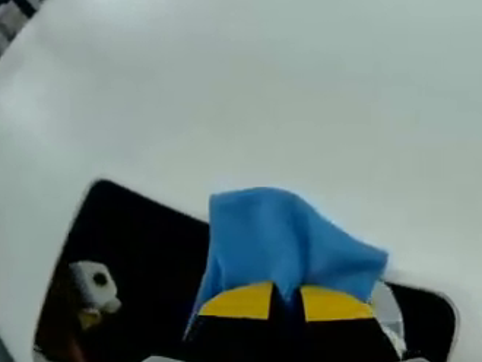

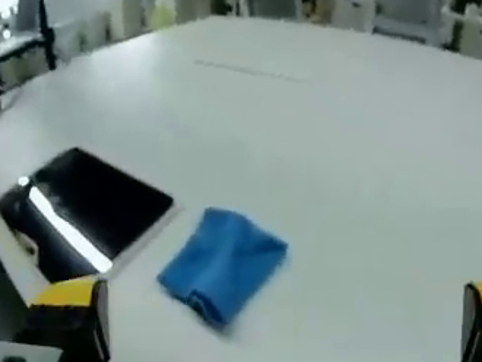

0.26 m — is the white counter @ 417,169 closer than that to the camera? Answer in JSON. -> {"result": false}
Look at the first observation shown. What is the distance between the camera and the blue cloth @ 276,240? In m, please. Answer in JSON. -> {"result_m": 0.116}
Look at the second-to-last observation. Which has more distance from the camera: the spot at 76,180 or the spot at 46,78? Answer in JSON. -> {"result": "spot at 46,78"}
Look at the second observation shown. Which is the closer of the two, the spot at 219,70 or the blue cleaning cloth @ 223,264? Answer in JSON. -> {"result": "blue cleaning cloth @ 223,264"}
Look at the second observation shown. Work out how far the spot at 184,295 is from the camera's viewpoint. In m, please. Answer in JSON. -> {"result_m": 0.227}
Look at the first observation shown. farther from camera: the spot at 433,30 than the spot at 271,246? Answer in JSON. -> {"result": true}
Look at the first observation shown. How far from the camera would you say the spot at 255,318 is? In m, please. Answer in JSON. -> {"result_m": 0.087}
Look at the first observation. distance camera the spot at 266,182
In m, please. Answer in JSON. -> {"result_m": 0.161}
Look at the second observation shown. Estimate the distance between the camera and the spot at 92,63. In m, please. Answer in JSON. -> {"result_m": 0.794}
